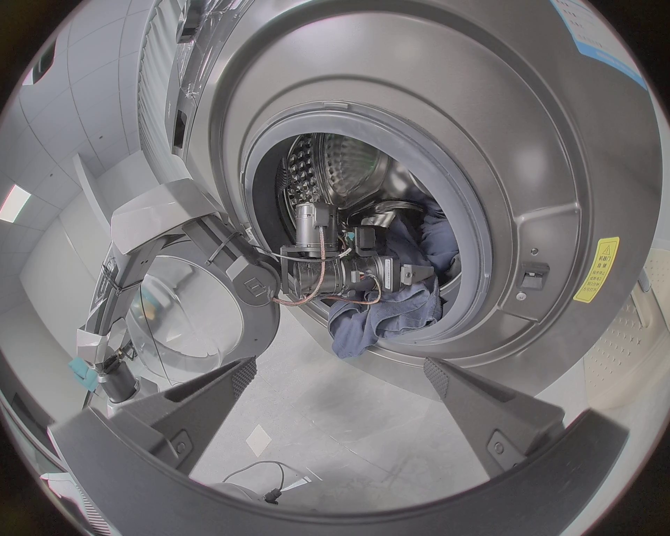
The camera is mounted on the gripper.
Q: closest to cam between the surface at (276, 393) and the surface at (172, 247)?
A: The surface at (172, 247)
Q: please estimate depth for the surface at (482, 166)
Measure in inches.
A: 2.8 inches
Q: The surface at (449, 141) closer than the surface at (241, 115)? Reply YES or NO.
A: YES
